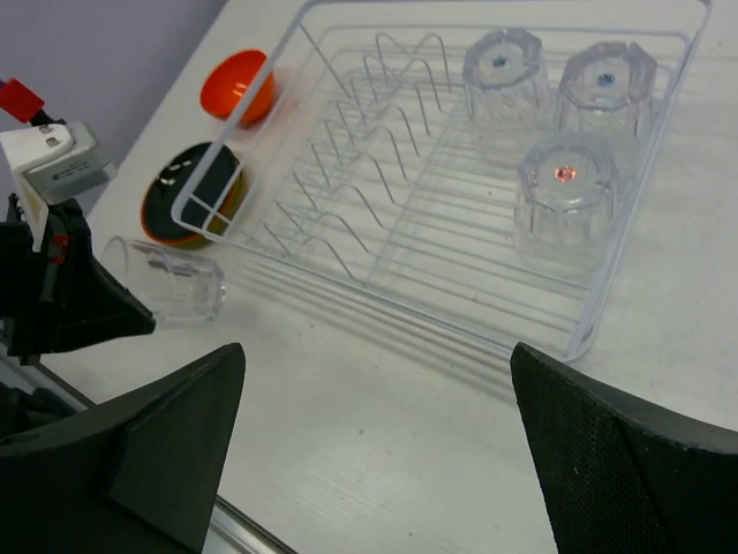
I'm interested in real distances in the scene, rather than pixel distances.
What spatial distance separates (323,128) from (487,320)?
1.119ft

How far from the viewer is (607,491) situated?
0.087 metres

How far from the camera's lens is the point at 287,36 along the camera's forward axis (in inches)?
19.99

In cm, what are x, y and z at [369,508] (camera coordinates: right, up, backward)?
(-0.7, -18.9, -38.1)

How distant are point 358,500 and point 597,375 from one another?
0.224 metres

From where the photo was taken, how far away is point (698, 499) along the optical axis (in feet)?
0.203

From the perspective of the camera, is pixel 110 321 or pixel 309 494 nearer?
pixel 110 321

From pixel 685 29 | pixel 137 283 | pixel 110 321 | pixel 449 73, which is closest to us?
pixel 110 321

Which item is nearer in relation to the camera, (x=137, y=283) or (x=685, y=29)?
(x=137, y=283)

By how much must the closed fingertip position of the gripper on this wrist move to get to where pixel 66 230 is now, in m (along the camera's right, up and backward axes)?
(-0.187, 0.050, -0.121)

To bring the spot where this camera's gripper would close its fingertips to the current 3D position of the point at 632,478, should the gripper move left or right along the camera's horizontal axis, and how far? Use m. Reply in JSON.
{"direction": "right", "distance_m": 0.046}

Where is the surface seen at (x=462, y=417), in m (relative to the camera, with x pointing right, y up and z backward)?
(0.071, -0.112, -0.382)

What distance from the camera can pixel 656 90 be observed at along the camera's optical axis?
434 mm

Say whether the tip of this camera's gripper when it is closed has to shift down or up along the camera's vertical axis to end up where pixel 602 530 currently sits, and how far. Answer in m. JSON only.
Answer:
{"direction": "down", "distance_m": 0.031}

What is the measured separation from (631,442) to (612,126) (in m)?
0.332

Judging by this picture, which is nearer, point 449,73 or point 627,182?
point 627,182

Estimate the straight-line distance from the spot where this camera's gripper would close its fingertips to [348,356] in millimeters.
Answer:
301

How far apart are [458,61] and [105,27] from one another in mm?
568

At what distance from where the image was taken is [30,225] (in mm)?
256

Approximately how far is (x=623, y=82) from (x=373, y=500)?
1.258 ft

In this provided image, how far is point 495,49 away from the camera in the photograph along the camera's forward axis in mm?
385

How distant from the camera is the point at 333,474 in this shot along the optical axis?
40.4cm

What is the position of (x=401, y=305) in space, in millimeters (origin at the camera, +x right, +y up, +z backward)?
(23, -20, -441)

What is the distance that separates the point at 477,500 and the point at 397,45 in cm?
54.5

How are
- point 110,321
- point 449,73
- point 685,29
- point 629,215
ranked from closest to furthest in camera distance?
point 110,321
point 629,215
point 685,29
point 449,73

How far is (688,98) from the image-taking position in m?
0.419

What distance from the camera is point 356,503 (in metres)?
0.386
